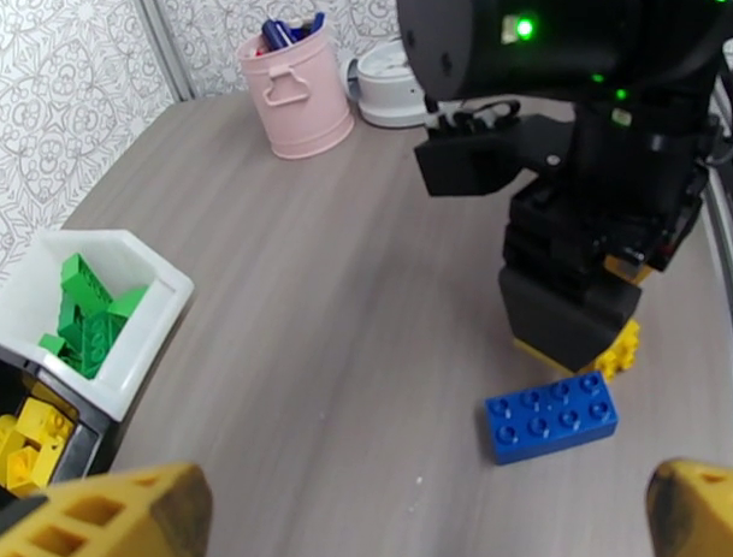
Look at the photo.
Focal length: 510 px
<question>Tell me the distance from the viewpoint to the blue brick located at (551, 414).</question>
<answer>About 228 millimetres</answer>
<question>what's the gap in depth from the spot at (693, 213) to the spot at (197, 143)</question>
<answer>About 396 millimetres</answer>
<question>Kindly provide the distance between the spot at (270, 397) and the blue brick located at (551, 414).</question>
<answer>About 169 millimetres</answer>
